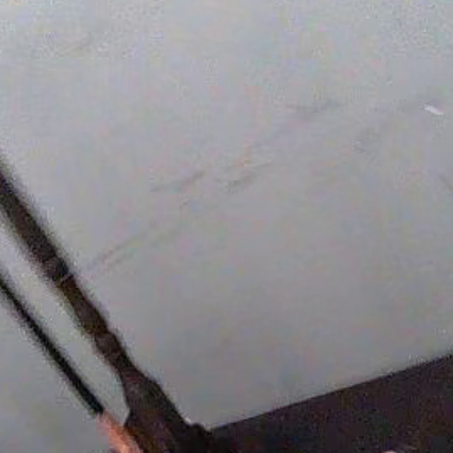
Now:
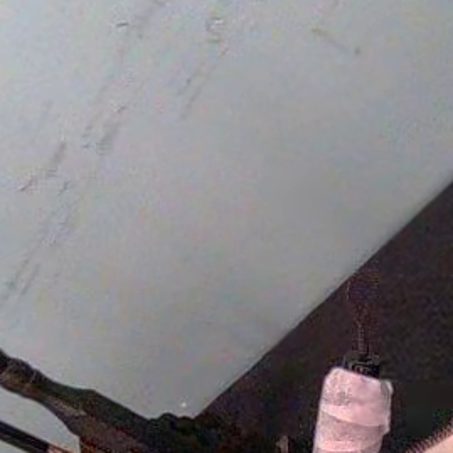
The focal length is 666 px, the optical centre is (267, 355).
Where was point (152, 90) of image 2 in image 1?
[294, 163]
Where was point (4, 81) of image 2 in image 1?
[183, 104]
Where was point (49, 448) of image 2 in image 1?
[102, 411]
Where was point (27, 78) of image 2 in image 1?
[202, 110]
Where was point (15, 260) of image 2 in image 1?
[114, 240]
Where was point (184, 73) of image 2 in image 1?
[325, 162]
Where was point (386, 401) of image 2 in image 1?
out of view
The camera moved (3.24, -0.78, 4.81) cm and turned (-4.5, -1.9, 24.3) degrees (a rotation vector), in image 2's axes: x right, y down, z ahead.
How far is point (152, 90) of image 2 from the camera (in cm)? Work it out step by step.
Match in image 1: (294, 163)
Lens distortion: small
Corrected for the turn = (294, 163) rotated by (4.5, 1.9, -24.3) degrees = (222, 108)
Parallax in x = 222 - 152 = 70 px
Pixels from centre = 222 - 267 = -45 px
Depth = (focal length * move right - pixels from centre * move ahead) / parallax = (666 * 3.24 - (-45) * 4.81) / 70 = (2157.84 - (-216.45)) / 70 = 2374.29 / 70 = 33.9 cm
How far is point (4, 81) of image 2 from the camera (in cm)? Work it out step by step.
Match in image 1: (183, 104)
Lens distortion: small
Corrected for the turn = (183, 104) rotated by (4.5, 1.9, -24.3) degrees = (93, 100)
Parallax in x = 93 - 4 = 89 px
Pixels from centre = 93 - 267 = -174 px
Depth = (focal length * move right - pixels from centre * move ahead) / parallax = (666 * 3.24 - (-174) * 4.81) / 89 = (2157.84 - (-836.94)) / 89 = 2994.78 / 89 = 33.6 cm
